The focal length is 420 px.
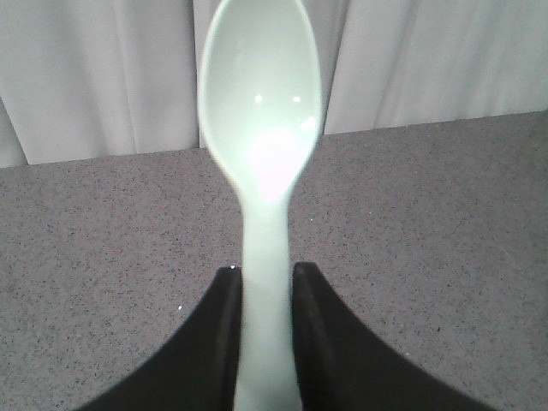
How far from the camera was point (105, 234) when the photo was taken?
0.58 metres

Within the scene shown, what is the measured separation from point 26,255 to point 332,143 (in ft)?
1.65

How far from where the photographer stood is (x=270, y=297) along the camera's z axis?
0.11 meters

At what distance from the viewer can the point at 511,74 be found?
2.636 ft

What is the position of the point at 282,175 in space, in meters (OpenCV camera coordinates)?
(0.005, -0.004, 0.137)

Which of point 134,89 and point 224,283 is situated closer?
point 224,283

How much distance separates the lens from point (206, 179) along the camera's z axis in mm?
667

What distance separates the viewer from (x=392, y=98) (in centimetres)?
77.5

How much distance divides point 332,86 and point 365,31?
10.5 cm

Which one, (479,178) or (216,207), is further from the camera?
(479,178)

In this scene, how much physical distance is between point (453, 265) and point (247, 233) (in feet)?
1.73

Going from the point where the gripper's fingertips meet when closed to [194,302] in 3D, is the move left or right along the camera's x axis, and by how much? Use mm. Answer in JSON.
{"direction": "left", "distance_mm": 86}

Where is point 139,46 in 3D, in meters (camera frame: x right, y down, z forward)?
(-0.175, -0.193, 0.582)

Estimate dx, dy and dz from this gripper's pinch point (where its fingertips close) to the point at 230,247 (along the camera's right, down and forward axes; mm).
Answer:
(-48, 53, 451)

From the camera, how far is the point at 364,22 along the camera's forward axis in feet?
2.08

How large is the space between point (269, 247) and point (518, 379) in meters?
0.48

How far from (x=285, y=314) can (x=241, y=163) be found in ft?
0.16

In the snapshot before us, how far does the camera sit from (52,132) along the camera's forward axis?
65.0 centimetres

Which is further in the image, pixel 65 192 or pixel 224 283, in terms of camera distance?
pixel 65 192

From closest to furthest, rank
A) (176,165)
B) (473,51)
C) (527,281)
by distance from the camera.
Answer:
1. (527,281)
2. (176,165)
3. (473,51)

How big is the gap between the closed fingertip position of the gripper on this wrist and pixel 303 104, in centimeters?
6.9

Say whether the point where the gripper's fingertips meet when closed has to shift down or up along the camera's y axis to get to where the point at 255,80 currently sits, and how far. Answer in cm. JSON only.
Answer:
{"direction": "up", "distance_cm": 6.8}

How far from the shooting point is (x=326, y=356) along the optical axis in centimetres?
7.5

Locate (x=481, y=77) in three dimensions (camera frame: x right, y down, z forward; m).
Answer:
(0.396, -0.201, 0.782)

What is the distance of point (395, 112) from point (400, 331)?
44.0 cm

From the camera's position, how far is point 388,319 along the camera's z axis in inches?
19.81

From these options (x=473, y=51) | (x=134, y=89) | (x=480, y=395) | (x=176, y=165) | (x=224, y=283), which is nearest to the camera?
(x=224, y=283)
